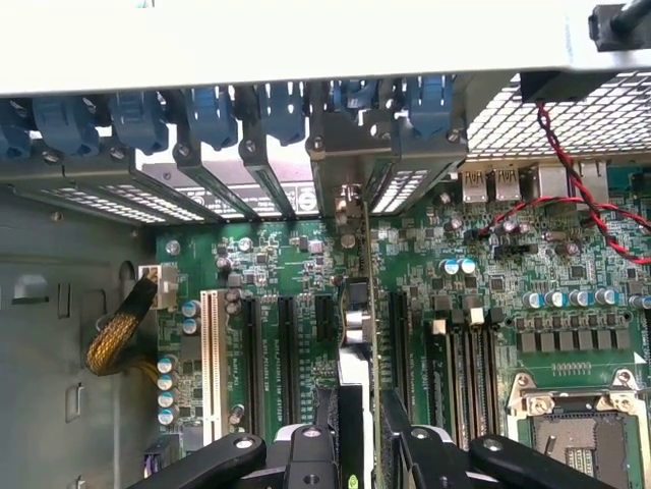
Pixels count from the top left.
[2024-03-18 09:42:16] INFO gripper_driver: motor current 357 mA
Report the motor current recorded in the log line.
The recorded motor current is 357 mA.
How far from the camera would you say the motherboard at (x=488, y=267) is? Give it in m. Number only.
0.225
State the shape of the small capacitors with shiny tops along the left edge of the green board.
They are cylindrical, with round tops.
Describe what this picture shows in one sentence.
A black gripper reaches into an open metal computer case, holding an upright card above a green motherboard with expansion slots, cables and a CPU socket.
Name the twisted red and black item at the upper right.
It is a pair of twisted electrical wires.
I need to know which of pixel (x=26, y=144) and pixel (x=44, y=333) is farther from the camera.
pixel (x=44, y=333)
